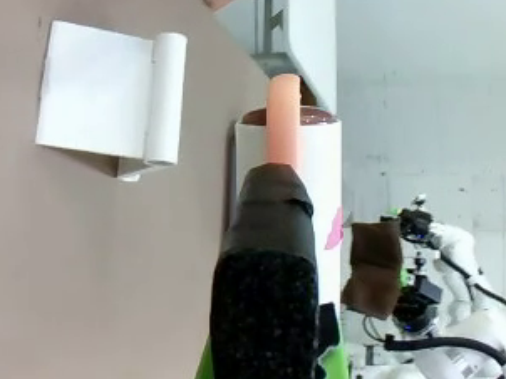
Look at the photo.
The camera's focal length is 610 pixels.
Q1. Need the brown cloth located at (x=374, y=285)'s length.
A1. Approximately 0.147 m.

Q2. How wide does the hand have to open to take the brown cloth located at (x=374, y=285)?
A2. Approximately 0.082 m.

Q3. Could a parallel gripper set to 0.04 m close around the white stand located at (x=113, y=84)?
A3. No.

